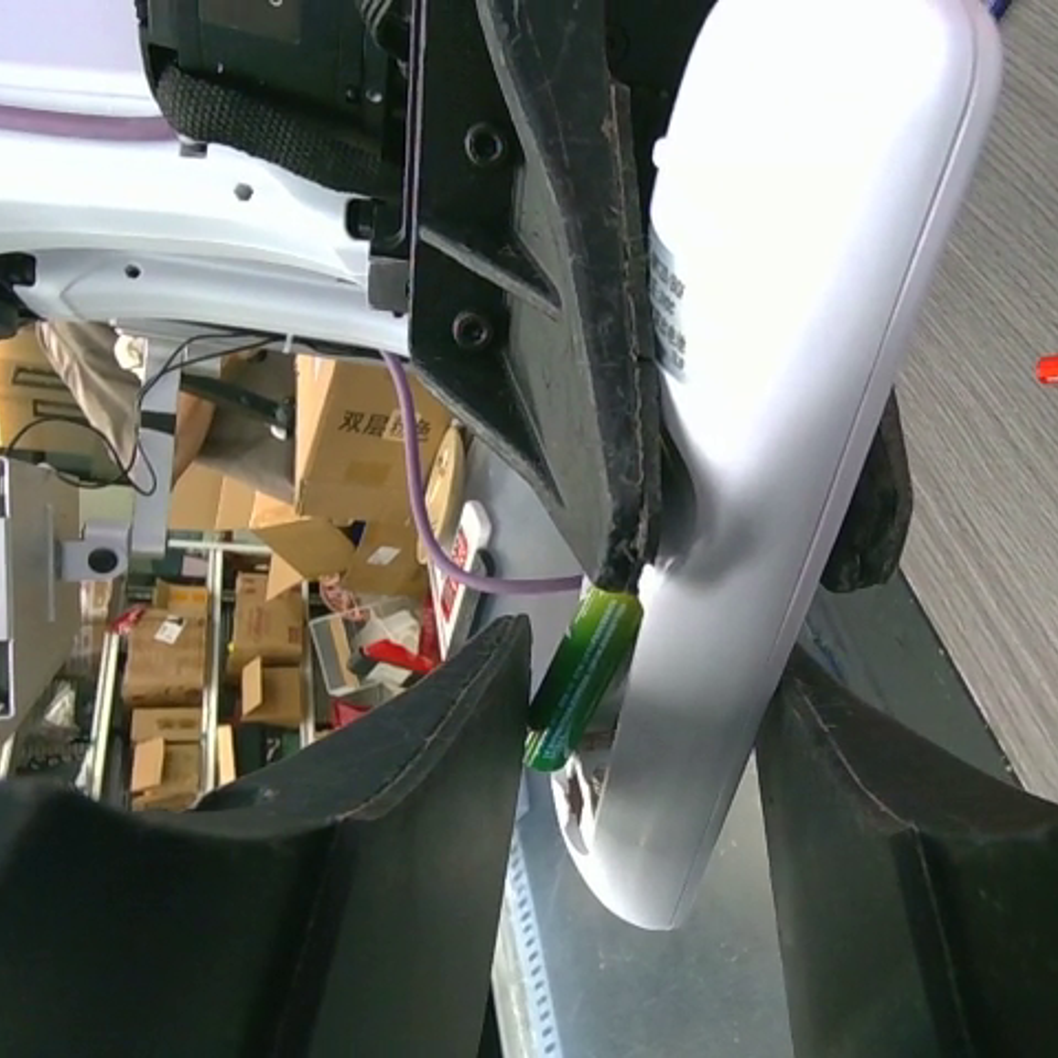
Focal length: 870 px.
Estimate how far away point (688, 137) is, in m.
0.09
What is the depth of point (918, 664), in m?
0.36
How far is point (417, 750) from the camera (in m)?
0.08
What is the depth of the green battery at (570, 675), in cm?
14.0
